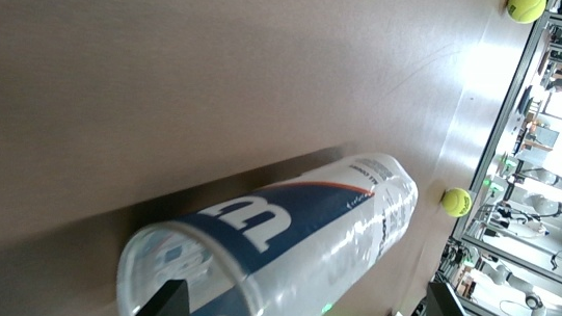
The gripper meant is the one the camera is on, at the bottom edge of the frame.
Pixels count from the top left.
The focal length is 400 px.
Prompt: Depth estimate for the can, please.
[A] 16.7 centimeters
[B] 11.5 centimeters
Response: [A] 16.7 centimeters

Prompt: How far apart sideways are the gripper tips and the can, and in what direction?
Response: left by 1.6 centimeters

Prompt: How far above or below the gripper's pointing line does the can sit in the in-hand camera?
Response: up by 1.8 centimeters

